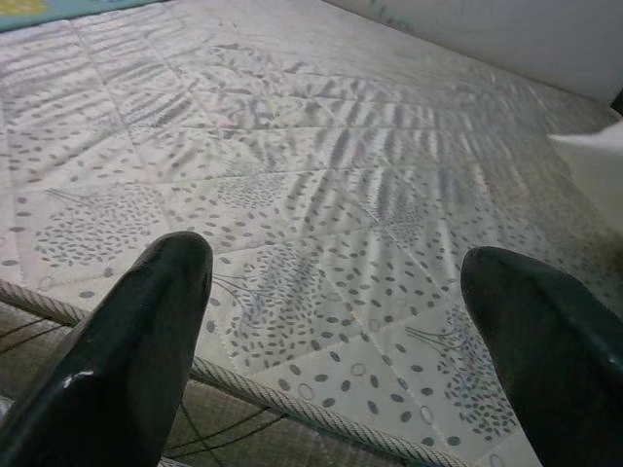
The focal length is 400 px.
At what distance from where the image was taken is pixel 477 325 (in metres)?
0.096

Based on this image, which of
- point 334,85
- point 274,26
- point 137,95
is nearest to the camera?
point 137,95

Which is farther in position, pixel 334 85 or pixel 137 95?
pixel 334 85

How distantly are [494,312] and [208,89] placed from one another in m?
0.522

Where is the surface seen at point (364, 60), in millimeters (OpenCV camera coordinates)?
(104, -374, 860)

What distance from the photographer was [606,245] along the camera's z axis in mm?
518

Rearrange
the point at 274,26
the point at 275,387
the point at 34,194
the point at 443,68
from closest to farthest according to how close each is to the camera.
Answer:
1. the point at 275,387
2. the point at 34,194
3. the point at 274,26
4. the point at 443,68

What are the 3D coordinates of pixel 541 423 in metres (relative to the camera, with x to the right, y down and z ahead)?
(0.040, 0.034, 0.070)

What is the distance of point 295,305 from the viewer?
0.288m

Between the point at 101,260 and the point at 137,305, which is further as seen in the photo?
the point at 101,260

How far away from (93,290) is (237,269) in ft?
0.312

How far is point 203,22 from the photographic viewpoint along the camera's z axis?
2.451 feet

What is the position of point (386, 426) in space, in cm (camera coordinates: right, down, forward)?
(4.2, 11.7, 23.9)

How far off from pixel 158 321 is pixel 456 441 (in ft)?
0.784

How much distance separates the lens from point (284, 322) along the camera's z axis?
27.5cm

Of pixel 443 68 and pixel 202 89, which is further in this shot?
pixel 443 68

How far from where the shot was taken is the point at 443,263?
0.380 meters

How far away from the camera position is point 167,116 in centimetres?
44.4

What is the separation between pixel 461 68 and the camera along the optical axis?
3.605 feet

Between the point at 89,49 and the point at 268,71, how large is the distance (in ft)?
0.833

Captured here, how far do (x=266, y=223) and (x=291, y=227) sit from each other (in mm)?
23

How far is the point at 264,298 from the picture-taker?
28.5 cm

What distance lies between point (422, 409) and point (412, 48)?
3.550ft
